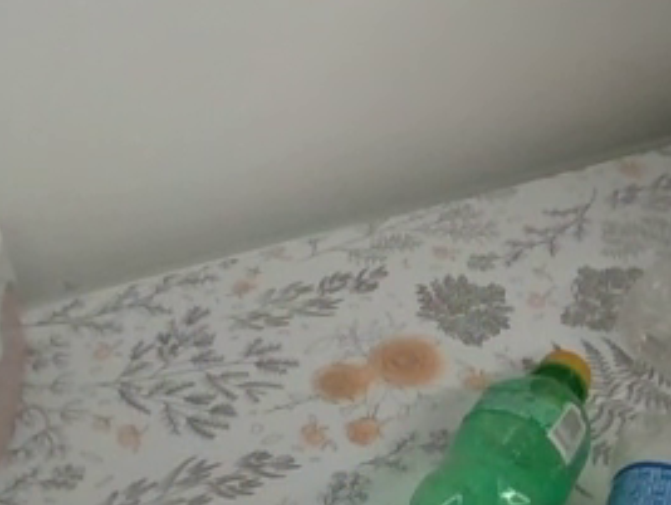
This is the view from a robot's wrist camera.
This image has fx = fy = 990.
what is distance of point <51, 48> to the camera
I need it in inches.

22.3

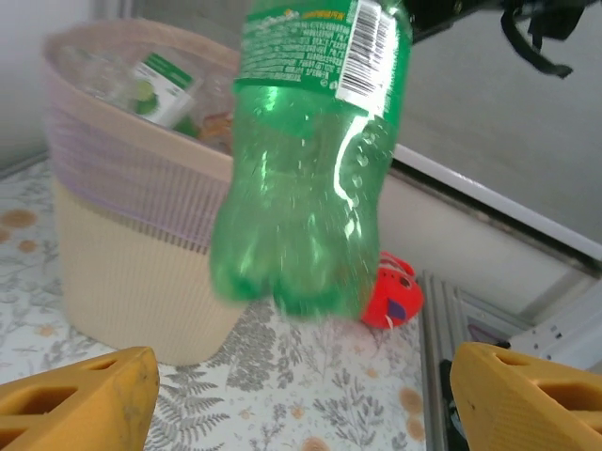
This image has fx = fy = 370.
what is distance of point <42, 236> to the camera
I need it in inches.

19.5

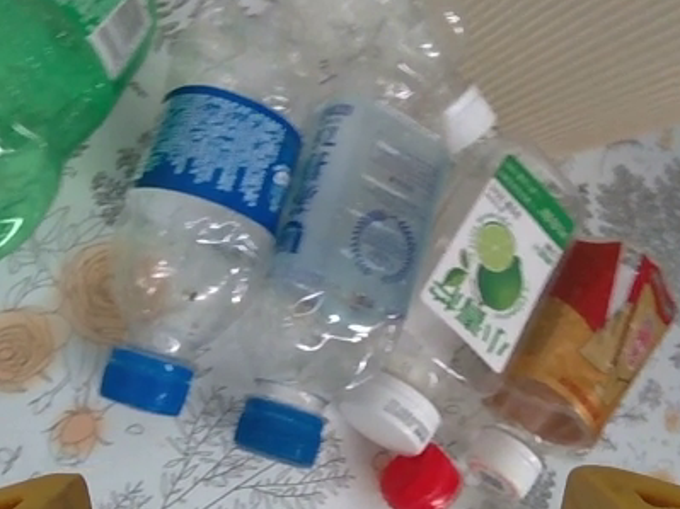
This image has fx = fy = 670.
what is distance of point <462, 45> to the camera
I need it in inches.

11.7

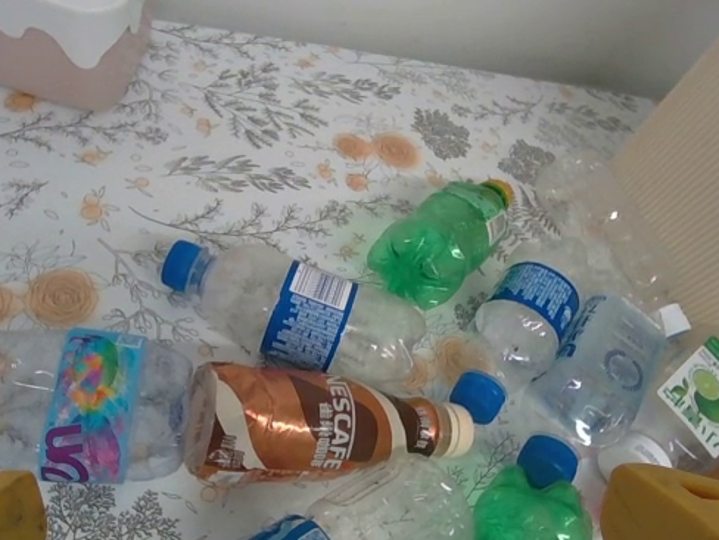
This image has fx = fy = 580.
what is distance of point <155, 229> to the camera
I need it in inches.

14.9

